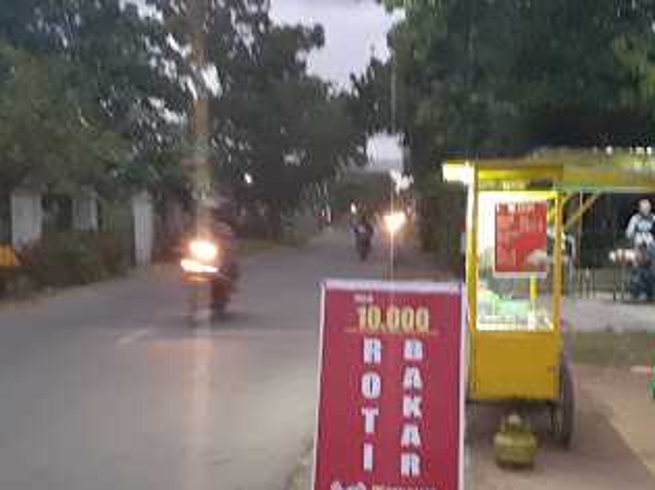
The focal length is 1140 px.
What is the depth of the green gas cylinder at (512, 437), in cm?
726.2
